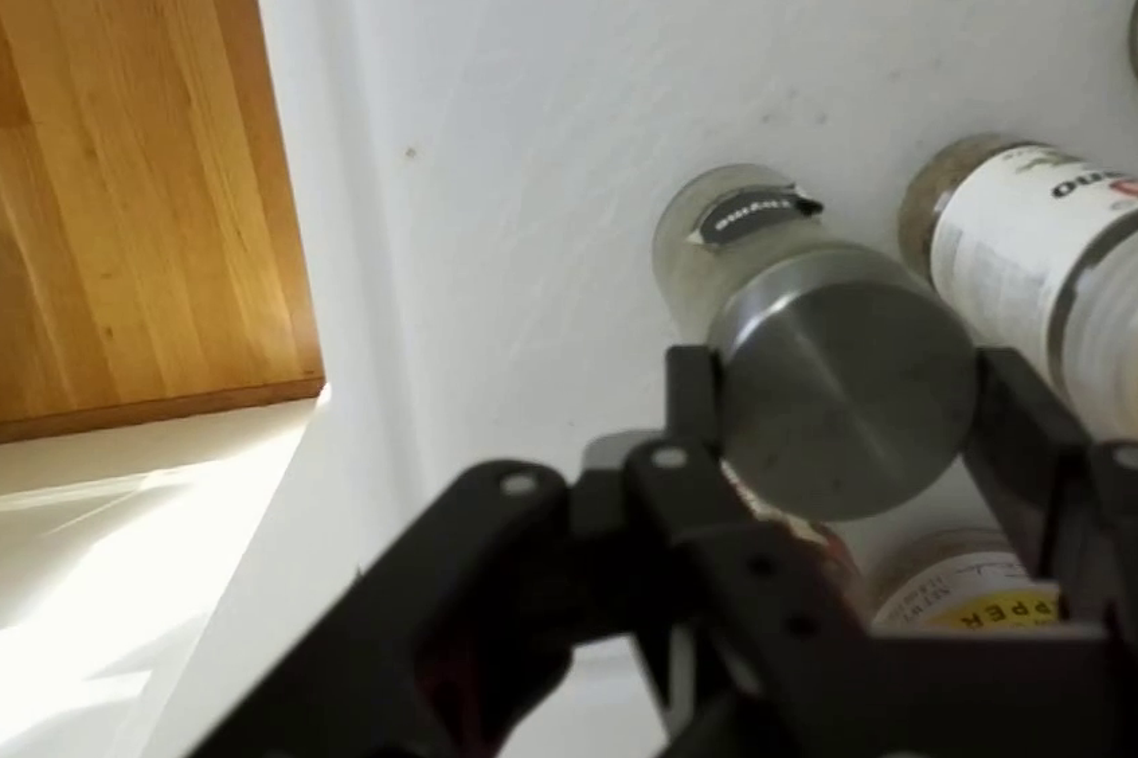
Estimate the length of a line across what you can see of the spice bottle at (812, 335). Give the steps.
Physical size ≈ 3.5 cm
Endpoints: (723, 369), (931, 290)
Size in pixels = √((931 − 723)² + (369 − 290)²) = 222 px
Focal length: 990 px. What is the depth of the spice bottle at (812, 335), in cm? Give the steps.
Depth = focal length × physical size / size in pixels = 990 × 3.5 / 222 = 15.6 cm
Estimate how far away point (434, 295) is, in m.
0.248
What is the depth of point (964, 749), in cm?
7.6
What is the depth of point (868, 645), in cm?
8.5
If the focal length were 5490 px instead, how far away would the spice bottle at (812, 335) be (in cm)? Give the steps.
Depth = focal length × physical size / size in pixels = 5490 × 3.5 / 222 = 86.6 cm
